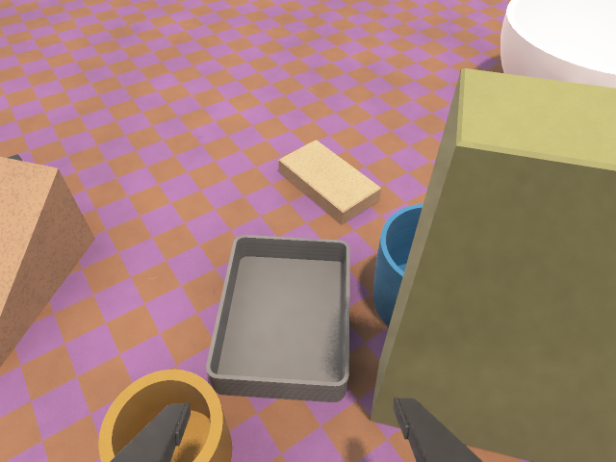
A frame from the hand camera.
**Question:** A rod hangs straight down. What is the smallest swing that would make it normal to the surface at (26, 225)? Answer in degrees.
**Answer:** 26

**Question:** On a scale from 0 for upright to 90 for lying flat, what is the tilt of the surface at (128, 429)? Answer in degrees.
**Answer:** 1

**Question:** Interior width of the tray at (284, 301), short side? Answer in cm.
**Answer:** 6

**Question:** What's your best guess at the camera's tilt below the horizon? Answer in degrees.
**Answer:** 49

